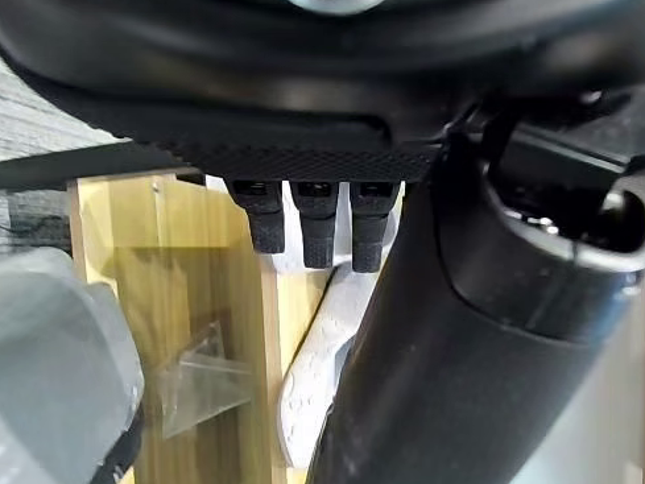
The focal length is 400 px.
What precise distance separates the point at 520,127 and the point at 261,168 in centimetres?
4.9

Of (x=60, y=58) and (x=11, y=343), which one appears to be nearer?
(x=60, y=58)

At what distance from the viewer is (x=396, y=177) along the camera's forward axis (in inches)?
3.03

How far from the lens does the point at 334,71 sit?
0.150ft

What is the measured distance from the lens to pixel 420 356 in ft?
0.22

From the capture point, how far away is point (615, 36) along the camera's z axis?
0.04 m

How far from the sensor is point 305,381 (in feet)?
1.03

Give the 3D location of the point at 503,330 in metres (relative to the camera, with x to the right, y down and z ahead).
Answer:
(0.028, 0.013, 0.058)

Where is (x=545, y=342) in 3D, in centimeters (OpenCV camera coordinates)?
(3.3, 1.5, 5.7)

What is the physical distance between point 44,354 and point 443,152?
0.11 metres

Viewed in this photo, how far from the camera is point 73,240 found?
39.9cm

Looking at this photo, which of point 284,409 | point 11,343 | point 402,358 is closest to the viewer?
point 402,358

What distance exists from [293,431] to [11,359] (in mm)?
249

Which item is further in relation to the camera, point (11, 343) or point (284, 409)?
point (284, 409)

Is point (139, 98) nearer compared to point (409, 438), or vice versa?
point (139, 98)

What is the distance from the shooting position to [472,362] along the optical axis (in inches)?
2.44

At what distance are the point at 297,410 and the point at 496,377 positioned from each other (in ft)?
0.91

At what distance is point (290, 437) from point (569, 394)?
0.28 m

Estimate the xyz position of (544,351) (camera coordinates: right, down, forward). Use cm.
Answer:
(3.4, 1.7, 5.8)

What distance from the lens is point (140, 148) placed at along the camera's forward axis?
0.33 meters

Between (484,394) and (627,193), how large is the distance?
1.50 inches

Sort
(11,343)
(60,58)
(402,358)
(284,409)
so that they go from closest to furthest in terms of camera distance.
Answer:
(60,58) → (402,358) → (11,343) → (284,409)

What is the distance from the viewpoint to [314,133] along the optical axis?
57mm
